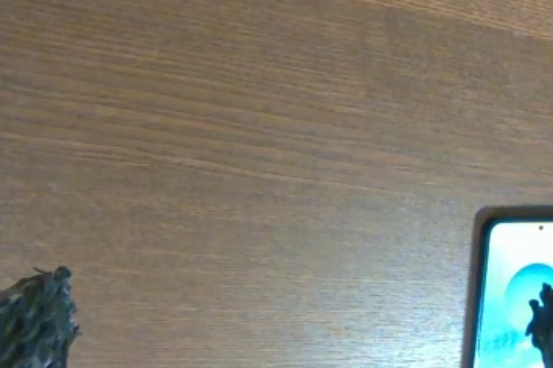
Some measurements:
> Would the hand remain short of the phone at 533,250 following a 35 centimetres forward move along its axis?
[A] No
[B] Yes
[A] No
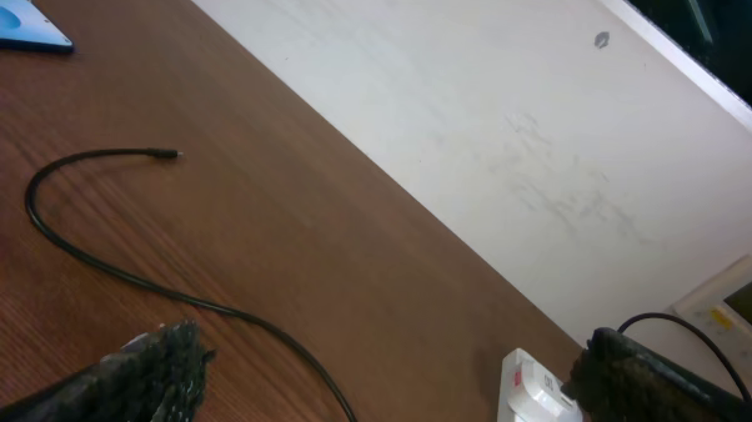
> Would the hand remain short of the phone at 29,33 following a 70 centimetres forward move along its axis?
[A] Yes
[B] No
[B] No
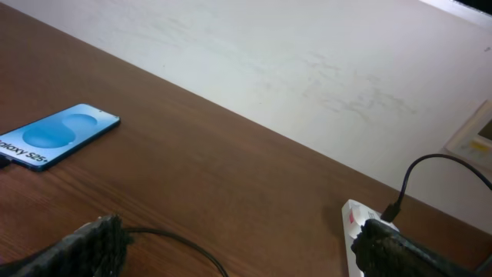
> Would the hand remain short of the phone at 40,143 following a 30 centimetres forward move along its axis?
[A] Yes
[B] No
[B] No
